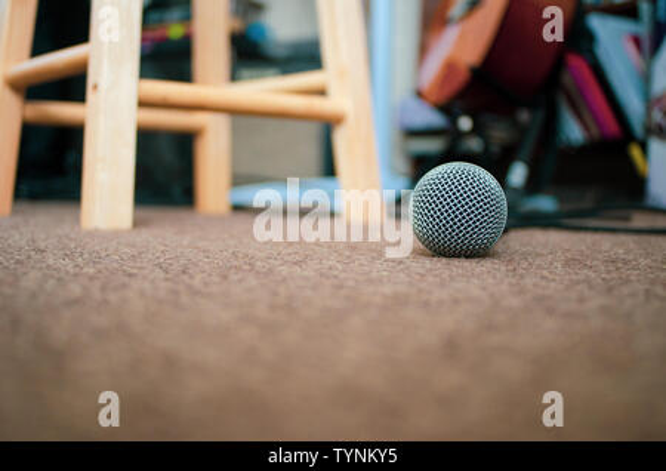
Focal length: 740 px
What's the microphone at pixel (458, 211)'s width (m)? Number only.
0.051
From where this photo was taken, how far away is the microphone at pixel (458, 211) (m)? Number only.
0.392
